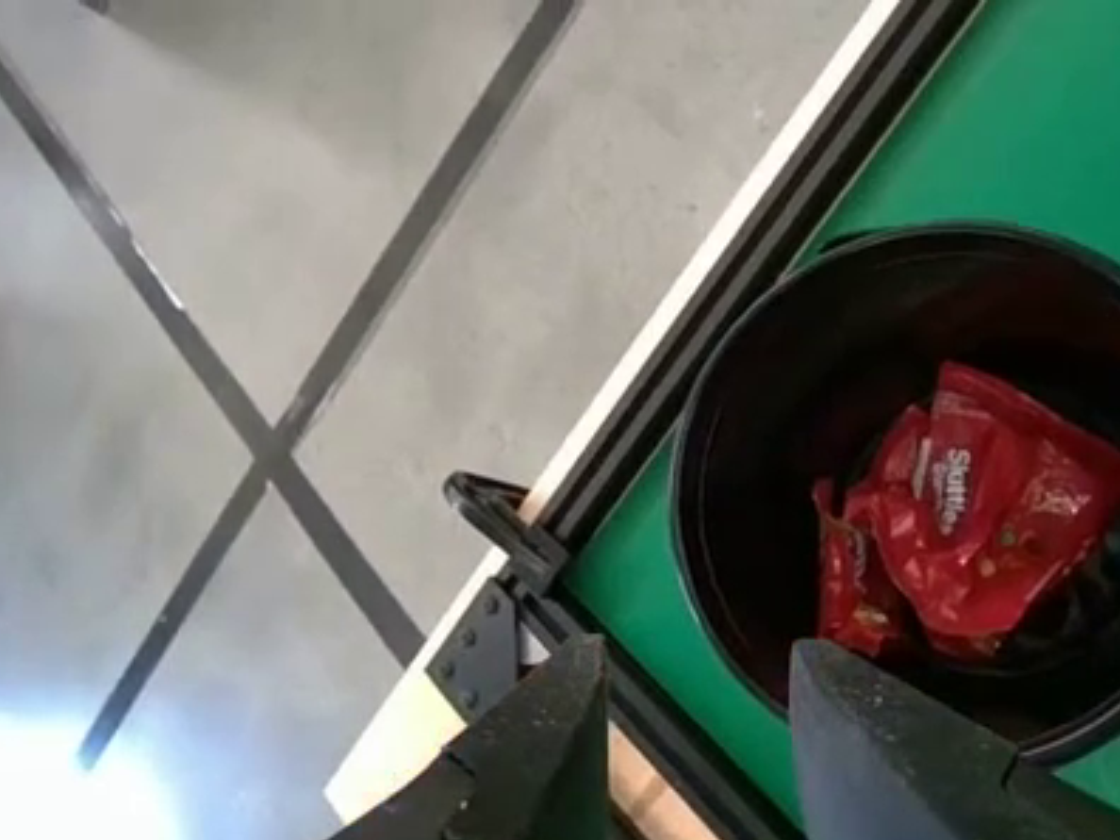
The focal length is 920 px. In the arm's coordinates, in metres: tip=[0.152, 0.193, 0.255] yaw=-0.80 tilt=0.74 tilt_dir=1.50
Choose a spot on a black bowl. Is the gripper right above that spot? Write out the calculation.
Black bowl: pixel (985, 295)
Where the gripper would land: (1006, 681)
Gap right in the picture ≈ 0.009 m (measured parallel to the ground, though from here the point appears left of the landing spot)
Gap up in the picture ≈ 0.115 m
Picture right, in the arm's axes = (cos(yaw), sin(yaw)) = (cos(-0.80), sin(-0.80)) = (0.697, -0.717)
Picture up, in the arm's axes = (-sin(yaw), cos(yaw)) = (0.717, 0.697)
Move = gap right * picture right + gap up * picture up = 0.009 * (0.697, -0.717) + 0.115 * (0.717, 0.697) = (0.089, 0.074) m
Target = tip + move = (0.152, 0.193) + (0.089, 0.074) = (0.241, 0.267) m
Distance to move = sqrt(0.089^2 + 0.074^2) = 0.116 m
Lined up (within 0.02 m)? 0.116 >= 0.02, so no
